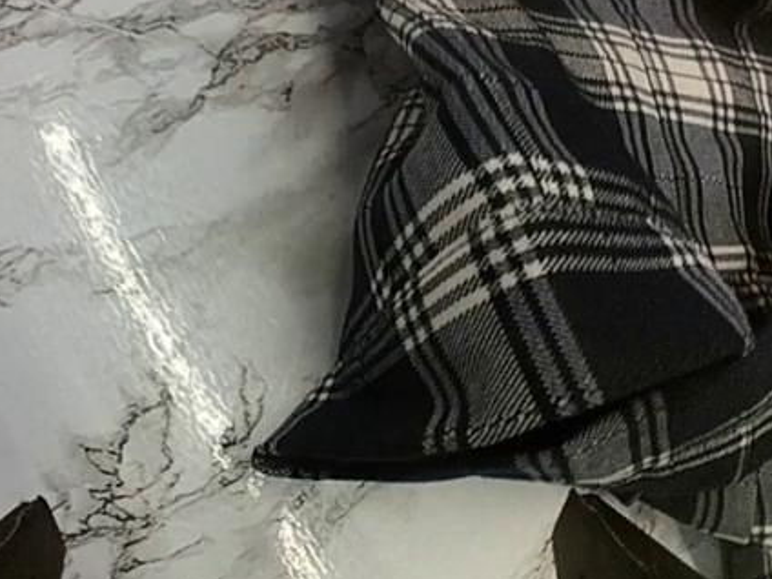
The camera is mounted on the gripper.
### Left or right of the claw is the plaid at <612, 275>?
right

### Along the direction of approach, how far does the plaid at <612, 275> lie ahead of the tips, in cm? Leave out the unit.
4.7

